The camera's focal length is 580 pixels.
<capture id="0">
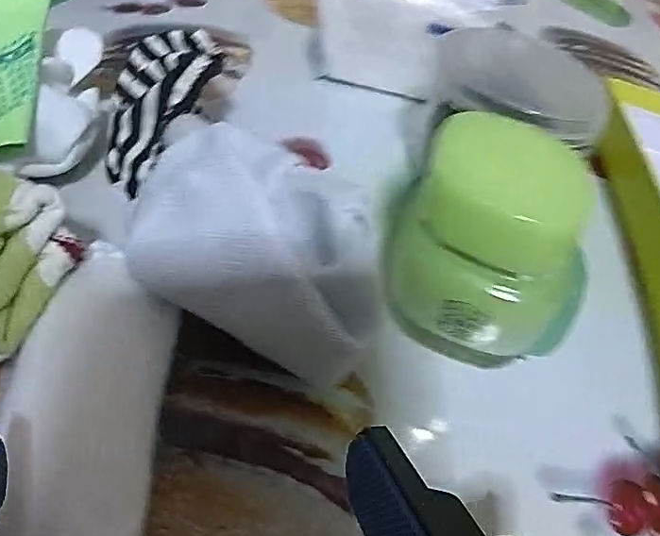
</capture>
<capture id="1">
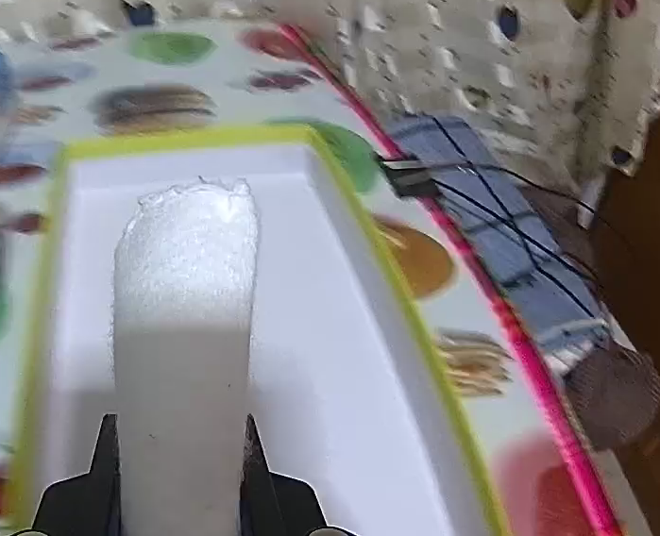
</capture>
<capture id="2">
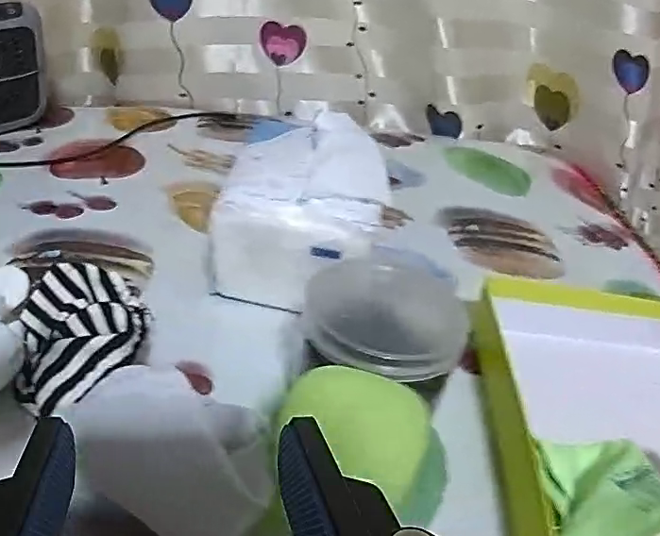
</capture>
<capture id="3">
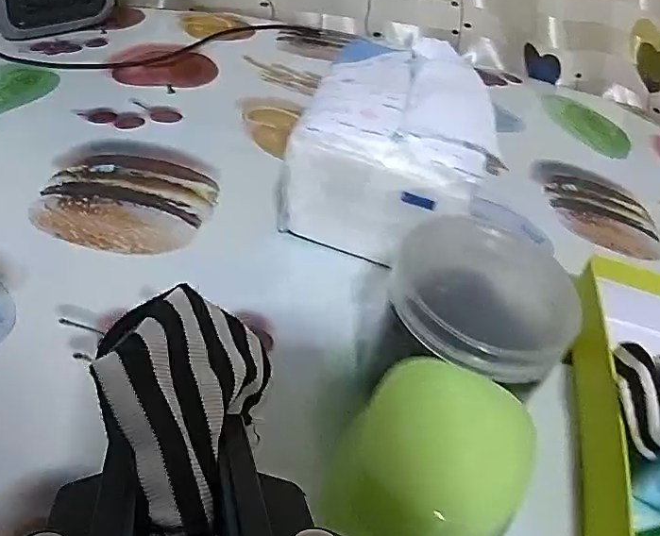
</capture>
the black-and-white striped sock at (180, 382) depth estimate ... 0.103 m.
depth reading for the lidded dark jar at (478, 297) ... 0.186 m.
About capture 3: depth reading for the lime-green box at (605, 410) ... 0.203 m.
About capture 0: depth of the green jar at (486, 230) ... 0.144 m.
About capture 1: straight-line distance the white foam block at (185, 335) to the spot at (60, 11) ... 0.647 m.
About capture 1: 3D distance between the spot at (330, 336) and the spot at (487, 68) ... 0.627 m.
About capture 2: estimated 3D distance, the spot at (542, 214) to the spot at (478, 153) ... 0.128 m.
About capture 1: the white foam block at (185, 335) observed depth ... 0.082 m.
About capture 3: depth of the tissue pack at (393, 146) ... 0.243 m.
